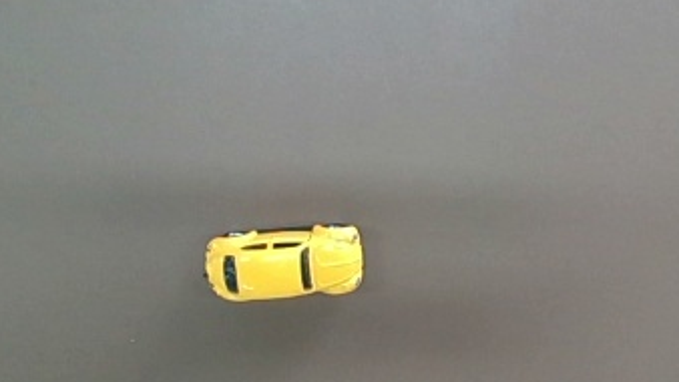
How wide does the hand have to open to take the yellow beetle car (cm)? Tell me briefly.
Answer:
The breadth of the yellow beetle car is about 4.7 cm.
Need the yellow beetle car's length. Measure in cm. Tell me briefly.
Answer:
The object referred to as the yellow beetle car is roughly 10.5 cm long.
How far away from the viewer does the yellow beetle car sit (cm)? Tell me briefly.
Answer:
Along the camera's viewing axis, the yellow beetle car is 51.5 cm out.
